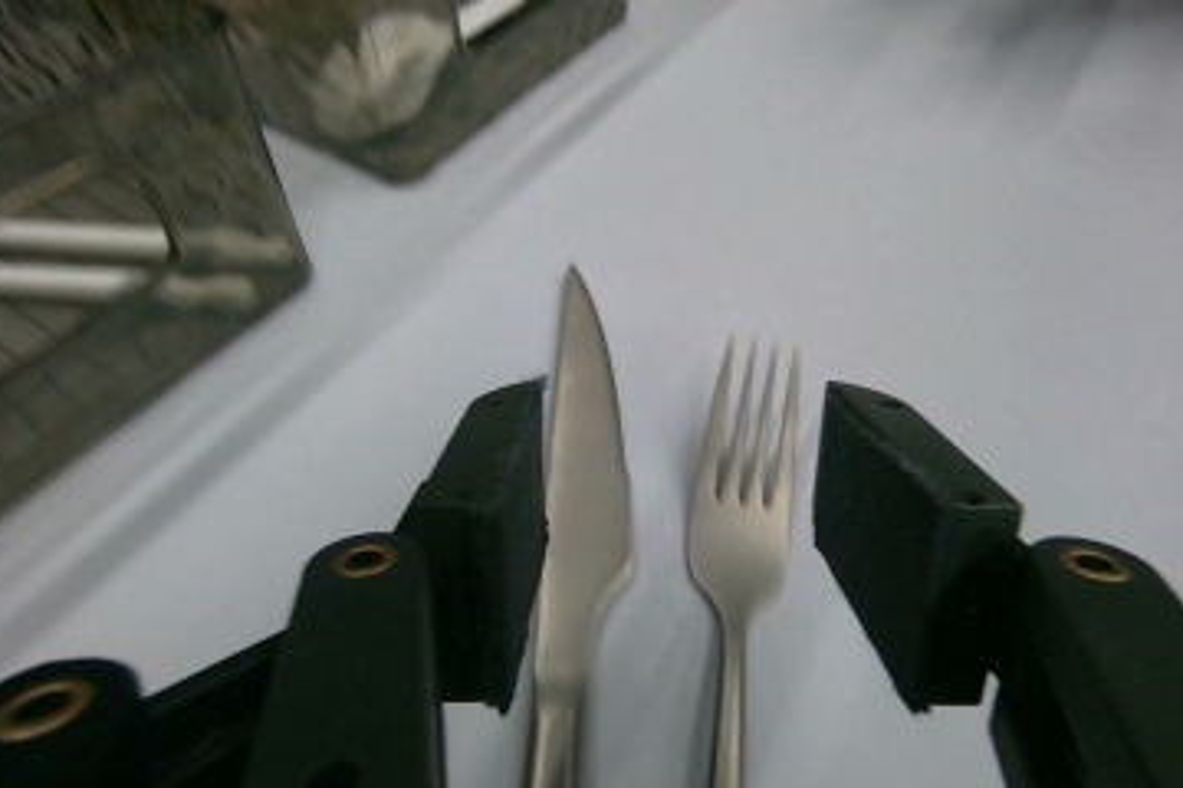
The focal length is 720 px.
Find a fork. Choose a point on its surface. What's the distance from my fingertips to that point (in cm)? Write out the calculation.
Where the fingertips would meet: at (682, 441), depth ≈ 11.4 cm
Fork: at (744, 494), depth ≈ 17.8 cm
Forward = object depth - fingertip depth = 17.8 - 11.4 = 6.4 cm
Right of the fingertips ≈ 2.1 cm
Down from the fingertips ≈ 1.7 cm
Total distance = sqrt(forward^2 + right^2 + down^2) = sqrt(6.4^2 + 2.1^2 + 1.7^2) = 6.9 cm
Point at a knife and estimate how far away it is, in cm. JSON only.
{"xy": [583, 494], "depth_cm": 17.4}
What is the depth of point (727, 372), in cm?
20.0
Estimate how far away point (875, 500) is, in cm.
8.4
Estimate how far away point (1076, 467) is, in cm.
18.7
